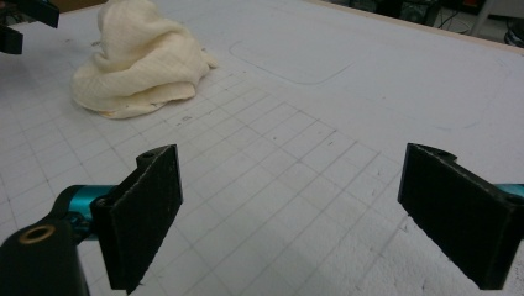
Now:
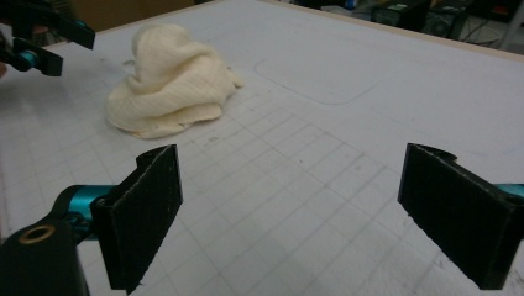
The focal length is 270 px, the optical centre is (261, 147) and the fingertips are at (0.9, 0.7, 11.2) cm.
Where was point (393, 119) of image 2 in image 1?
[366, 97]
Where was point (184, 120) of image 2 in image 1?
[156, 99]
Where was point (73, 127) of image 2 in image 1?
[36, 108]
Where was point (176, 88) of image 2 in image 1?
[146, 66]
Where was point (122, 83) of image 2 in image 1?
[89, 61]
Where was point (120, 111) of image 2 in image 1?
[87, 90]
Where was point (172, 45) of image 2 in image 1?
[140, 20]
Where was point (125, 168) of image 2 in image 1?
[93, 148]
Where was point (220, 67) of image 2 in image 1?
[193, 45]
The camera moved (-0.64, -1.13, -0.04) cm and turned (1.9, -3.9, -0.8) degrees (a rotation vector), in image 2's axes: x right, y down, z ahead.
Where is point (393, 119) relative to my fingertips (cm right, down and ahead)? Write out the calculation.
Same point in image 1: (366, 97)
Lens distortion: small
Corrected for the turn = (366, 97) rotated by (-1.9, 3.9, 0.8) degrees = (388, 107)
Parallax in y = 107 - 119 = -12 px
Pixels from centre = 107 - 147 = -40 px
Depth = (focal length * move down - pixels from centre * move ahead) / parallax = (270 * (-1.13) - (-40) * (-0.04)) / (-12) = (-305.1 - 1.6) / (-12) = -306.7 / (-12) = 25.6 cm
Right of the camera = (x - centre x) * depth / focal length = (393 - 261) * 25.6 / 270 = 12.5 cm
Down from the camera = (y - centre y) * depth / focal length = (119 - 147) * 25.6 / 270 = -2.7 cm
Offset = (right, down, depth) - fingertips = (12.5, -2.7, 25.6) - (0.9, 0.7, 11.2) = (11.6, -3.4, 14.4) cm
If I closed now, would that point be between the fingertips? no
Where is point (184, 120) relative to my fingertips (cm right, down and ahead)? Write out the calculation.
Same point in image 1: (156, 99)
Lens distortion: small
Corrected for the turn = (156, 99) rotated by (-1.9, 3.9, 0.8) degrees = (178, 108)
Parallax in y = 108 - 120 = -12 px
Pixels from centre = 108 - 147 = -39 px
Depth = (focal length * move down - pixels from centre * move ahead) / parallax = (270 * (-1.13) - (-39) * (-0.04)) / (-12) = (-305.1 - 1.56) / (-12) = -306.66 / (-12) = 25.6 cm
Right of the camera = (x - centre x) * depth / focal length = (184 - 261) * 25.6 / 270 = -7.3 cm
Down from the camera = (y - centre y) * depth / focal length = (120 - 147) * 25.6 / 270 = -2.6 cm
Offset = (right, down, depth) - fingertips = (-7.3, -2.6, 25.6) - (0.9, 0.7, 11.2) = (-8.2, -3.3, 14.4) cm
If I closed now, would that point be between the fingertips? no
